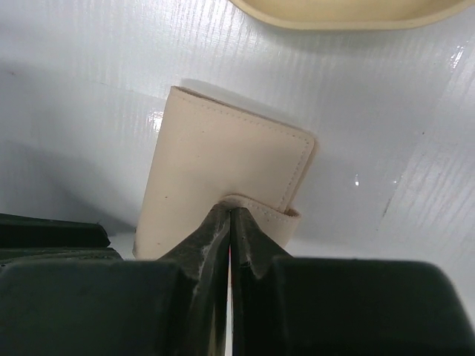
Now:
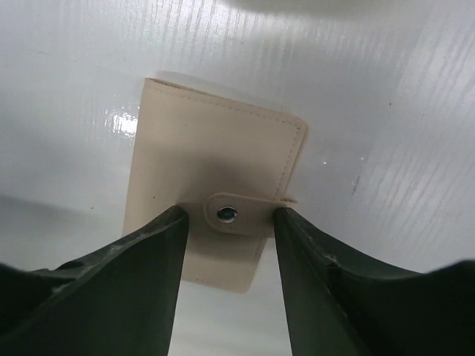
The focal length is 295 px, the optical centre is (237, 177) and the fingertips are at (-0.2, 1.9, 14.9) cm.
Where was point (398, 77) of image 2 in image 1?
[432, 109]
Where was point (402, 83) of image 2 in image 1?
[436, 114]
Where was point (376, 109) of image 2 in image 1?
[409, 137]
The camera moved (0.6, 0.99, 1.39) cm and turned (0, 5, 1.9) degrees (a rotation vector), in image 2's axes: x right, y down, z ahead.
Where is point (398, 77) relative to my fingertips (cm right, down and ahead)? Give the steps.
In image 1: (432, 109)
Lens distortion: small
Without the rotation = (432, 109) rotated by (0, -5, -1.9) degrees = (395, 107)
Parallax in y = 107 − 77 = 30 px
Pixels from centre = 107 − 177 = -70 px
Depth = (focal length × move down − pixels from centre × move ahead) / parallax = (295 × 0.99 − (-70) × 1.39) / 30 = (292.05 − (-97.3)) / 30 = 389.35 / 30 = 13.0 cm
Right of the camera = (x − centre x) × depth / focal length = (398 − 237) × 13.0 / 295 = 7.1 cm
Down from the camera = (y − centre y) × depth / focal length = (77 − 177) × 13.0 / 295 = -4.4 cm
From the fingertips = (right, down, depth) − fingertips = (7.1, -4.4, 13.0) − (-0.2, 1.9, 14.9) = (7.3, -6.3, -1.9) cm
Would the fingertips close on that exact spot? no
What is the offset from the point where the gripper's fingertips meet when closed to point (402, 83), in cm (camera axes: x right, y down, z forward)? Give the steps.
In image 1: (436, 114)
Lens distortion: small
Without the rotation = (436, 114) rotated by (0, -5, -1.9) degrees = (399, 111)
Parallax in y = 111 − 83 = 28 px
Pixels from centre = 111 − 177 = -66 px
Depth = (focal length × move down − pixels from centre × move ahead) / parallax = (295 × 0.99 − (-66) × 1.39) / 28 = (292.05 − (-91.74)) / 28 = 383.79 / 28 = 13.7 cm
Right of the camera = (x − centre x) × depth / focal length = (402 − 237) × 13.7 / 295 = 7.7 cm
Down from the camera = (y − centre y) × depth / focal length = (83 − 177) × 13.7 / 295 = -4.4 cm
From the fingertips = (right, down, depth) − fingertips = (7.7, -4.4, 13.7) − (-0.2, 1.9, 14.9) = (7.9, -6.3, -1.2) cm
Would the fingertips close on that exact spot? no
